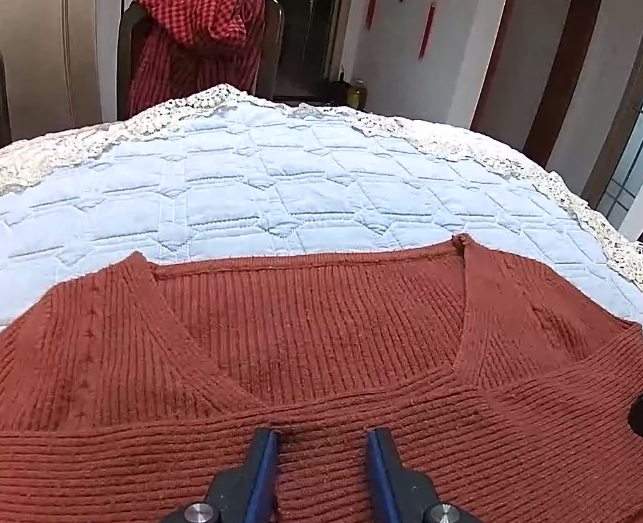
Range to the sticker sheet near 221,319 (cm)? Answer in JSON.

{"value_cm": null}

Find a rust-red ribbed knit sweater. Give the pixel, then the depth in cm. Answer in JSON.

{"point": [300, 346], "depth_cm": 15.7}

Tell me the distance from the viewpoint to the light blue quilted table cover near 230,182. Use cm. Answer in JSON.

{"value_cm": 27.0}

Identify the one closer to the camera: the surface at 175,228 or the red checked cloth. Answer in JSON.

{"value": "surface at 175,228"}

